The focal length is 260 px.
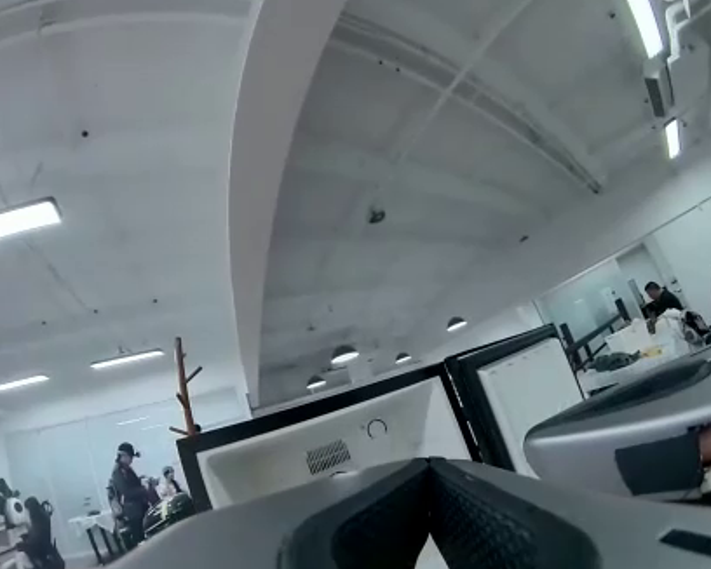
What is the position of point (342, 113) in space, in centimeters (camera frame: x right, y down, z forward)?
(-16.2, -145.2, 215.8)

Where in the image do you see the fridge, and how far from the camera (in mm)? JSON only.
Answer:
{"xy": [358, 435], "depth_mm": 493}

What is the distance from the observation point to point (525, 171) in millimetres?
3037

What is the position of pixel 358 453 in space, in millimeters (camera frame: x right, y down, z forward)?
(-8, 341, 472)

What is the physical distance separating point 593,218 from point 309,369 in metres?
6.34

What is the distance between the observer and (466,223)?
3.77 m

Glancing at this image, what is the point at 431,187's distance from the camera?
10.108ft

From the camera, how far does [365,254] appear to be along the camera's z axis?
3875 mm

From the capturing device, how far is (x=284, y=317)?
4.45 m

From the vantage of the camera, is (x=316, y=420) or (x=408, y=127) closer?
(x=316, y=420)

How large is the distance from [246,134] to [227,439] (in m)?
0.91

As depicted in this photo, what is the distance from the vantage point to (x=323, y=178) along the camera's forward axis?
8.943 ft

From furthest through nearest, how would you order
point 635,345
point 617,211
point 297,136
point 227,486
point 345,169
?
point 617,211 > point 345,169 > point 297,136 > point 635,345 > point 227,486

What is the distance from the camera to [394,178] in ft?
9.42

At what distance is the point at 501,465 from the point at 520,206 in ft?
14.41

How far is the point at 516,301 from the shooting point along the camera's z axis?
14.276 ft

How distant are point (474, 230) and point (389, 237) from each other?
1443 mm

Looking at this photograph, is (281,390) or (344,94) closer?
(344,94)
